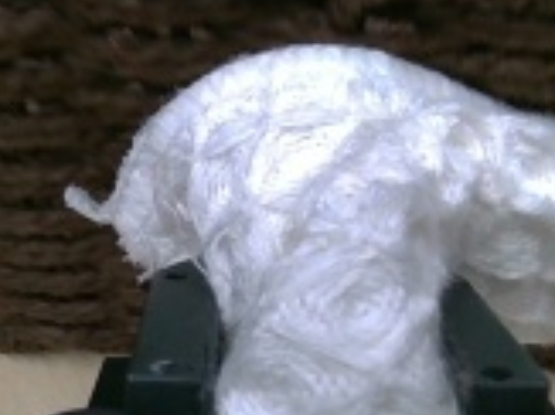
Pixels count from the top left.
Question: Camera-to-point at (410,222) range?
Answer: 7.7 centimeters.

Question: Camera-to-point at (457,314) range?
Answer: 8.3 centimeters.

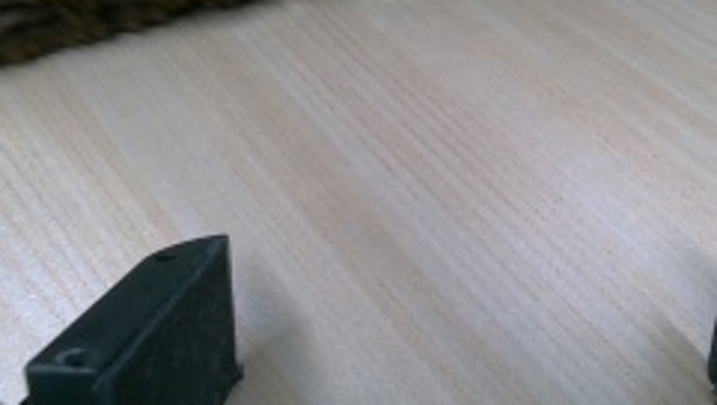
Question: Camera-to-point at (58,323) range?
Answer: 11.0 centimeters.

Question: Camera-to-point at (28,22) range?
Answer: 13.7 centimeters.

